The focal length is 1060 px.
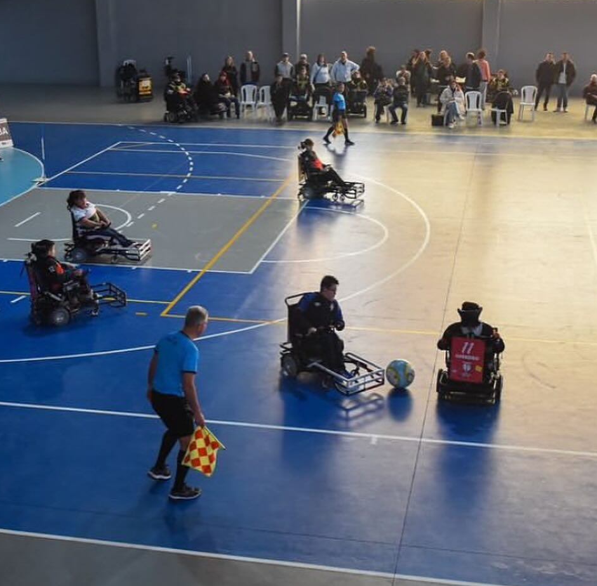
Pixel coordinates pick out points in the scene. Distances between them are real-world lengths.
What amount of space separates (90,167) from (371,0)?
1608cm

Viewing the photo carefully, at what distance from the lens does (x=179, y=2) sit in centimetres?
3852

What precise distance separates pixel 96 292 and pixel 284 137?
14.1 meters

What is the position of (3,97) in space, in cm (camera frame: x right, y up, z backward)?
(-1029, 681, -3659)

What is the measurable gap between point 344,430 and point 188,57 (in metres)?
29.4

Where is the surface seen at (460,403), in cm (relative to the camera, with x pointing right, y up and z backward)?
(189, -129, -1240)

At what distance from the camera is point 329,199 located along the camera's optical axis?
21.9 metres

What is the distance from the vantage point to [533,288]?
16503mm

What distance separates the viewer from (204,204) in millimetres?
21581

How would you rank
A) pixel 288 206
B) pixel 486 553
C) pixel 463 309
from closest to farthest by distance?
pixel 486 553 → pixel 463 309 → pixel 288 206

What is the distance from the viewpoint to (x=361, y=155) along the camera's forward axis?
2635 centimetres

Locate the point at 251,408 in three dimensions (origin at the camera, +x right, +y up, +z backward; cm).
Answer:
(-54, -134, -1233)

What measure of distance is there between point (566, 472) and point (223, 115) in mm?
23090

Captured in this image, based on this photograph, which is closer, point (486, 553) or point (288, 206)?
point (486, 553)

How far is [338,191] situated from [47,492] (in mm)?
12427

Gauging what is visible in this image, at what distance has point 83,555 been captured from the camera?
9.35 metres

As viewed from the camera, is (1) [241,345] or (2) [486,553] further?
(1) [241,345]

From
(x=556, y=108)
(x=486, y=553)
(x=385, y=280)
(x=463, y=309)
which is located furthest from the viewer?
(x=556, y=108)

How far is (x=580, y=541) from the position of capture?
31.4 ft

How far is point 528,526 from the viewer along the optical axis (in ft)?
32.2

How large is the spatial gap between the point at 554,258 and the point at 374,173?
708 centimetres

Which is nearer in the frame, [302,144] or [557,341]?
[557,341]

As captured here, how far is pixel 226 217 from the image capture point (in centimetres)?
2066
